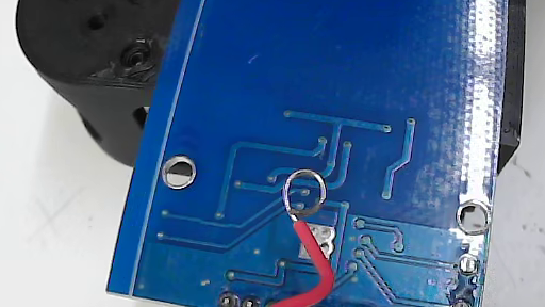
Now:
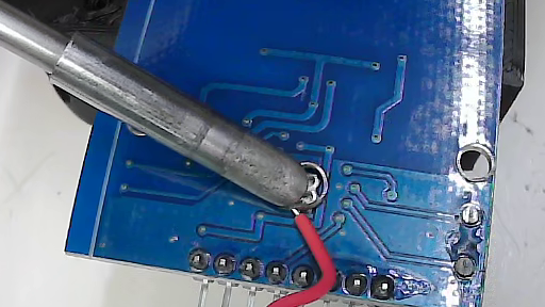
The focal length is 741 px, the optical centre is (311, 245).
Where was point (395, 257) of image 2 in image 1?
[400, 301]
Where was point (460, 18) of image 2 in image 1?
[464, 84]
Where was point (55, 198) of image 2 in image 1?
[86, 230]
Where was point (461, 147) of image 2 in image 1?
[461, 203]
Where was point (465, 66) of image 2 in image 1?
[467, 129]
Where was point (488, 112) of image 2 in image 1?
[486, 171]
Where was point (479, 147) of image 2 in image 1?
[477, 203]
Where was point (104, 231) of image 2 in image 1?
[143, 274]
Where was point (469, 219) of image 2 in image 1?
[467, 268]
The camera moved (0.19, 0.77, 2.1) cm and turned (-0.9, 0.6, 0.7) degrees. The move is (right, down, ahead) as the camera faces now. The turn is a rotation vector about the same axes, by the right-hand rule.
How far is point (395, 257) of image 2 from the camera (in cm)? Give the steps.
In image 1: (400, 301)
Lens distortion: small
With the camera's turn undone = (400, 301) rotated by (0.9, -0.6, -0.7) degrees = (393, 288)
Disparity in y = 288 - 257 = 31 px
Pixels from centre = 288 - 245 = 43 px
Depth = (focal length · move down - pixels from centre · move ahead) / disparity = (741 · 0.77 - 43 · 2.1) / 31 = (570.57 - 90.3) / 31 = 480.27 / 31 = 15.5 cm
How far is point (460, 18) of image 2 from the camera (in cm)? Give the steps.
In image 1: (464, 84)
Lens distortion: too large to triangulate
Estimated depth ≈ 15.9 cm
